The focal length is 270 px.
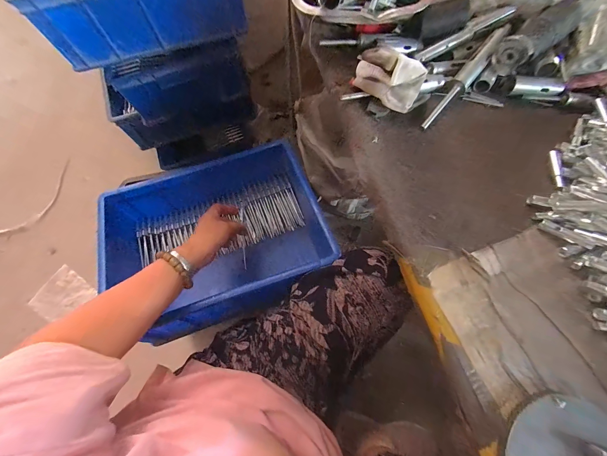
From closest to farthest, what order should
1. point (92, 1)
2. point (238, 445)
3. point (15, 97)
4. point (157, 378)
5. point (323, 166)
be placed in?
1. point (238, 445)
2. point (157, 378)
3. point (92, 1)
4. point (323, 166)
5. point (15, 97)

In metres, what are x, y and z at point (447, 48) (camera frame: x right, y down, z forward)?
(0.202, -0.251, 0.372)

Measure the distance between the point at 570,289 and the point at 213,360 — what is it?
480 millimetres

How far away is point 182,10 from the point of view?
1.791 feet

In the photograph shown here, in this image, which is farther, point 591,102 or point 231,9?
point 231,9

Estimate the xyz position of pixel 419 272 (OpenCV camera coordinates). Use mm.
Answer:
(125, 48, 285)

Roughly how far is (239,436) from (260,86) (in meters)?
1.279

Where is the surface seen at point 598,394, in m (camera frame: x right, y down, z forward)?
(0.283, 0.159, 0.255)

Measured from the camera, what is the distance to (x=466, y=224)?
1.023 ft

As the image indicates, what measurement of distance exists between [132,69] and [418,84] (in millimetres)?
619

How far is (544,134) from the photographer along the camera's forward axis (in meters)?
0.356

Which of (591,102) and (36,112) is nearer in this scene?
(591,102)

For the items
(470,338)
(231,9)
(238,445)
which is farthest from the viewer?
(231,9)

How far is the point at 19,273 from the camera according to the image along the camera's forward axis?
1.071 metres

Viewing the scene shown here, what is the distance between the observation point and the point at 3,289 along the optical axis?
1044 millimetres

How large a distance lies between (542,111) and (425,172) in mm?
214

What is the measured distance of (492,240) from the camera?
305 mm

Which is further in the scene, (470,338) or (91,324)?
(91,324)

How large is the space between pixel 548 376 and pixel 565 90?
36.9cm

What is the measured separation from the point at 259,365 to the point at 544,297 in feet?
1.186

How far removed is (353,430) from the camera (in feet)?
2.224

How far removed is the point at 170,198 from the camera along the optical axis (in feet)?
1.915

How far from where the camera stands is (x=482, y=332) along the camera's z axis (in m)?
0.269
